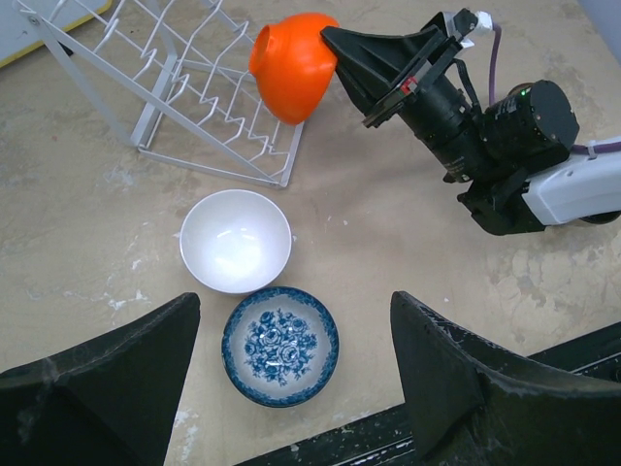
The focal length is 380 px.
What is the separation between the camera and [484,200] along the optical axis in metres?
0.379

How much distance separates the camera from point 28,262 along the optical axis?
0.422 metres

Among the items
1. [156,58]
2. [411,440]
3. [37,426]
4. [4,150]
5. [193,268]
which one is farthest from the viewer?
[156,58]

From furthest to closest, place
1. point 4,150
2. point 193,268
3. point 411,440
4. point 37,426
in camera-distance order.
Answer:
point 4,150 → point 411,440 → point 193,268 → point 37,426

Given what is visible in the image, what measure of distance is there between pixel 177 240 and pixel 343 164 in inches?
9.64

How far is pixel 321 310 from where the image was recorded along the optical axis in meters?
0.402

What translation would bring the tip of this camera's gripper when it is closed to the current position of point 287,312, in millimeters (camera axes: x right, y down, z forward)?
(-23, 61, 281)

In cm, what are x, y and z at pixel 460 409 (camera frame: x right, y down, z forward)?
(3.0, 3.5, 7.7)

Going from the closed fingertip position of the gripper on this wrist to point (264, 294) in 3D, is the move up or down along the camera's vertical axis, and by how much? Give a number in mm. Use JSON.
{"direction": "down", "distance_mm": 37}

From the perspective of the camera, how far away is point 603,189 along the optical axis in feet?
1.012

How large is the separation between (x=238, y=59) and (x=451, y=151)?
1.198 ft

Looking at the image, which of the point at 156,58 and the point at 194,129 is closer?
the point at 194,129

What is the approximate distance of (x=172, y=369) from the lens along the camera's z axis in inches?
4.79

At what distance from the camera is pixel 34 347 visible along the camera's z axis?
0.396 meters

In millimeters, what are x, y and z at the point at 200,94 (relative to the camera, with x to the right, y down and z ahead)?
(-162, -199, 528)

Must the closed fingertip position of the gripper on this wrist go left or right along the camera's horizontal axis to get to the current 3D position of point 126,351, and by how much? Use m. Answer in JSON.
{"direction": "left", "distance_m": 0.039}

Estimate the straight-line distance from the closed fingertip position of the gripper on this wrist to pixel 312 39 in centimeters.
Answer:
27.5

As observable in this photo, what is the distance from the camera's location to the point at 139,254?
44.5 cm

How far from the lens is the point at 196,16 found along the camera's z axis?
0.582 metres

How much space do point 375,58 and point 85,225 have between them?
14.78 inches

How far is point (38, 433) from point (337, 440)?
1.327 feet

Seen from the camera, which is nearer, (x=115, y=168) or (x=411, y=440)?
(x=411, y=440)

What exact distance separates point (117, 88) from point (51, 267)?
0.257 meters

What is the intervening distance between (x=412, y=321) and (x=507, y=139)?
28.0cm

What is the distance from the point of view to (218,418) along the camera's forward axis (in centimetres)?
40.0

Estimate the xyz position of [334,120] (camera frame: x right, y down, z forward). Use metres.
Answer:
(0.028, -0.170, 0.555)

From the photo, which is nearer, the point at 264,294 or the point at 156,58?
the point at 264,294
